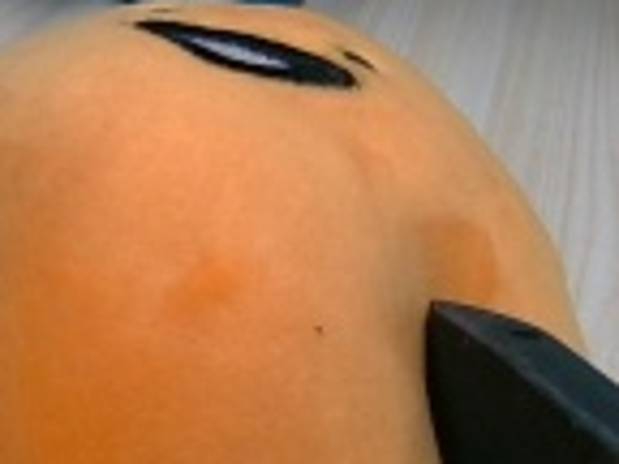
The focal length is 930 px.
### Is the spot at (462, 100) nearer the camera than the spot at (401, 259), or is it the reverse?
The spot at (401, 259), it seems.

### what is distance of the spot at (186, 375) to the camera
Measure in meters.
About 0.081 m from the camera.

### Looking at this photo, what's the depth of the spot at (152, 75) (meters)?
Roughly 0.099 m from the viewpoint.

### Would the spot at (427, 264) be more than 0.05 m from the camera in this shot?
Yes.

### camera to the spot at (586, 174) distance pls
Measure in meters.
Somewhere near 0.268 m.

### How far are the spot at (401, 259) and the spot at (247, 259) from each other (meters)?
My estimate is 0.022 m.

